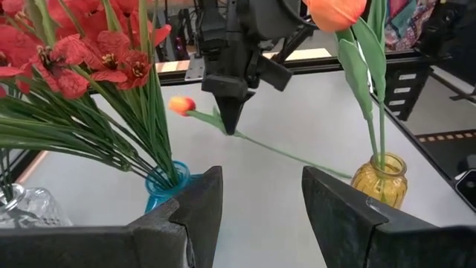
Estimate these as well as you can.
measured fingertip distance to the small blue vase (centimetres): 15.9
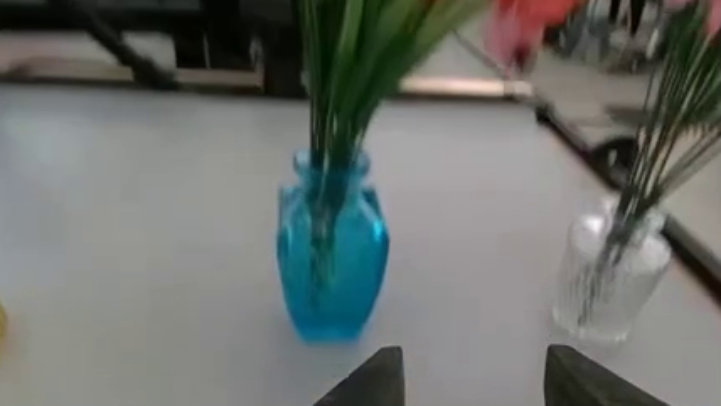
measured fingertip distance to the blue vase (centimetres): 23.3
